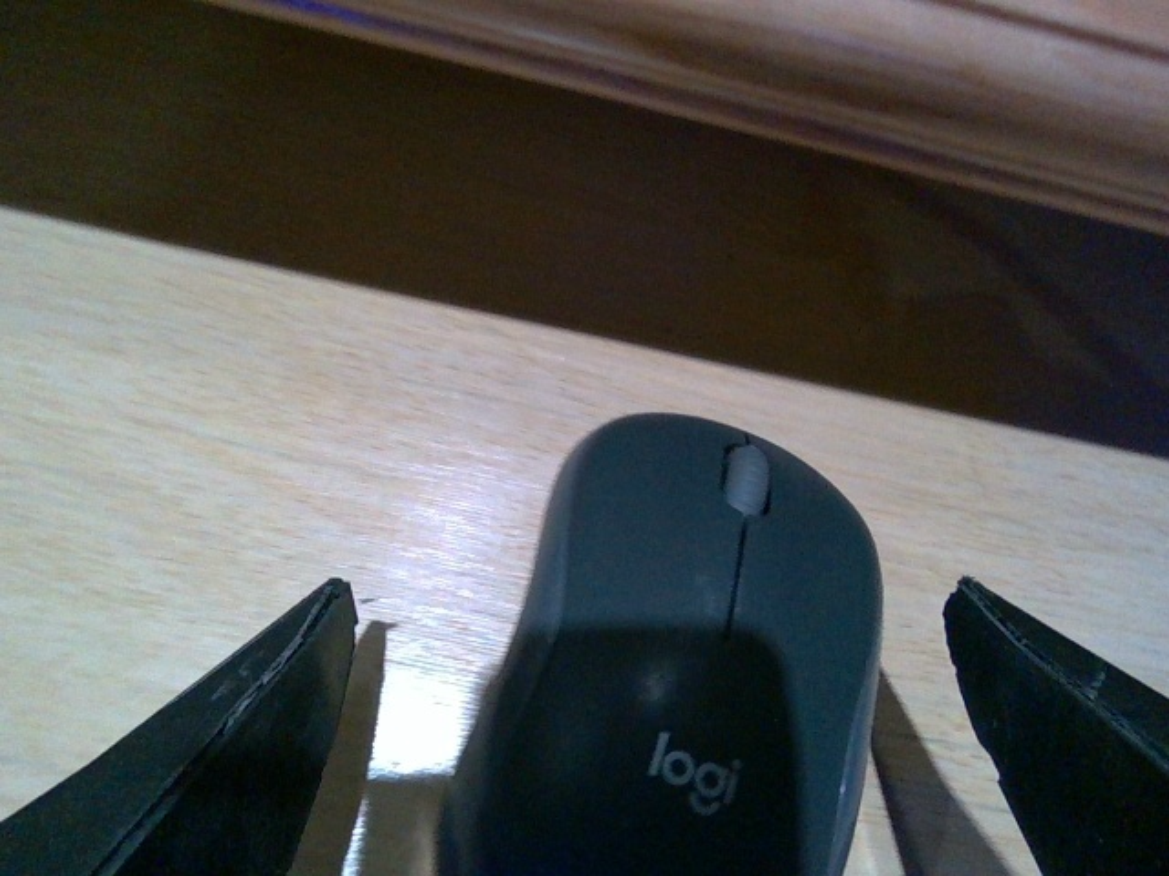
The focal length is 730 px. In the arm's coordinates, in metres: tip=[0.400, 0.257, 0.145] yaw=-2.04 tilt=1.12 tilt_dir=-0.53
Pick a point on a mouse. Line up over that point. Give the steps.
Mouse: at (695, 639)
Where the gripper would land: (642, 609)
Offset right in the picture ~ 0.005 m
Offset up in the picture ~ -0.005 m
Picture right, in the arm's axes = (cos(yaw), sin(yaw)) = (cos(-2.04), sin(-2.04)) = (-0.452, -0.892)
Picture up, in the arm's axes = (-sin(yaw), cos(yaw)) = (0.892, -0.452)
Move = offset right * picture right + offset up * picture up = 0.005 * (-0.452, -0.892) + (-0.005) * (0.892, -0.452) = (-0.007, -0.002) m
Target = tip + move = (0.400, 0.257) + (-0.007, -0.002) = (0.393, 0.255) m
Length of the move = sqrt((-0.007)**2 + (-0.002)**2) = 0.007 m
Lined up before the move (within 0.02 m)? 0.007 < 0.02, so yes
